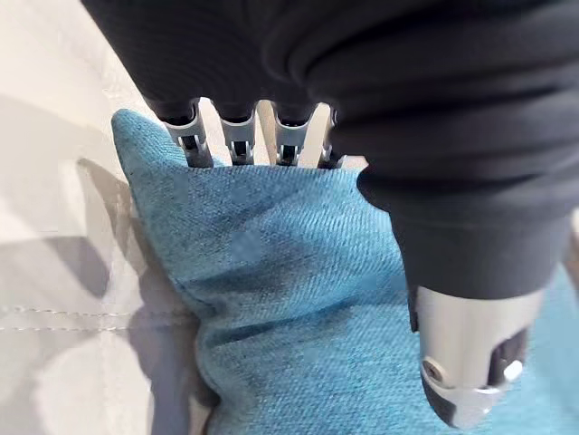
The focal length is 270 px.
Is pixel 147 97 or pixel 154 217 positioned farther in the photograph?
pixel 154 217

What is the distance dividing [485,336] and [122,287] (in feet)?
0.593

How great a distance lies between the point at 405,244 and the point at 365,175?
21mm

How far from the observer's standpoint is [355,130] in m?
0.062

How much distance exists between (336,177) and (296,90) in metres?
0.050

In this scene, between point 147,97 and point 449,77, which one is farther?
point 147,97

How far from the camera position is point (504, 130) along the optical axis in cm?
4.7

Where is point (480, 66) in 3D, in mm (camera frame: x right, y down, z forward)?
(29, -25, 44)

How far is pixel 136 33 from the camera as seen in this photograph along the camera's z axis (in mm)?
64

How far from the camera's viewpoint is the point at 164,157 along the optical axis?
5.76 inches

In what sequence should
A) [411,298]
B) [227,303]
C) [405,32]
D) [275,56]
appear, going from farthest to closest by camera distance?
[227,303] > [411,298] > [275,56] > [405,32]

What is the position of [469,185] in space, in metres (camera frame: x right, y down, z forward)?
(0.033, -0.008, 0.053)

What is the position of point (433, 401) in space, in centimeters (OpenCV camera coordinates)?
(4.8, 6.2, 9.7)

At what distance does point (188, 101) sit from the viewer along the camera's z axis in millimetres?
107

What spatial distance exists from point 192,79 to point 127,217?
140 mm

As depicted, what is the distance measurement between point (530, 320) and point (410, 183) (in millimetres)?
46

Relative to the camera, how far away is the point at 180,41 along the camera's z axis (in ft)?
0.214

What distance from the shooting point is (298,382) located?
0.119 metres

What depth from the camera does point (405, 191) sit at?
0.199ft

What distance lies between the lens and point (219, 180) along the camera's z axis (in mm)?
136

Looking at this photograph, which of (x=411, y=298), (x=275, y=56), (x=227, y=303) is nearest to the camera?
(x=275, y=56)

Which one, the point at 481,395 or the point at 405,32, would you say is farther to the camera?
the point at 481,395

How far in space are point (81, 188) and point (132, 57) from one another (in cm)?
12.8
